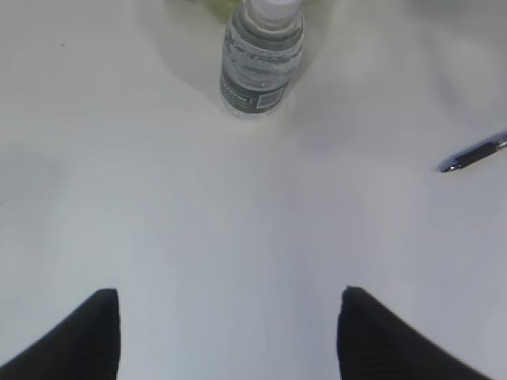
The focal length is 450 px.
10 centimetres forward along the gripper axis — would that still leave it short of the bottle at [265, 31]? Answer yes or no.
Answer: yes
Is the bottle at [265, 31] further left than the gripper is? Answer yes or no.
Answer: no
Find the left/right offset of the black pen relative to the tips of the gripper.
Answer: right by 23.2 centimetres
From the tips of the fingers, how far forward along the approach axis is the black pen?
Answer: roughly 31.3 centimetres
